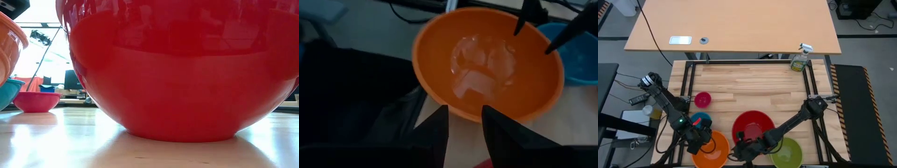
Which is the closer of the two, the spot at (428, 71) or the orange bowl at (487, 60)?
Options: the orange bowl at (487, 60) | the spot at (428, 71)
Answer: the spot at (428, 71)
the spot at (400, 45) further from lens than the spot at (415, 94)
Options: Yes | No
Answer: Yes
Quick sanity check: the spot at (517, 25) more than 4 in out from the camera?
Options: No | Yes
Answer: Yes
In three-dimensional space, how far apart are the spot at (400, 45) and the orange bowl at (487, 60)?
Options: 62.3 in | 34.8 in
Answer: 34.8 in
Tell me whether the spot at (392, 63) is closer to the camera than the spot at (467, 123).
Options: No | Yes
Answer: No
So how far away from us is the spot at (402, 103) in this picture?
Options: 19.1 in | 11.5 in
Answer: 11.5 in
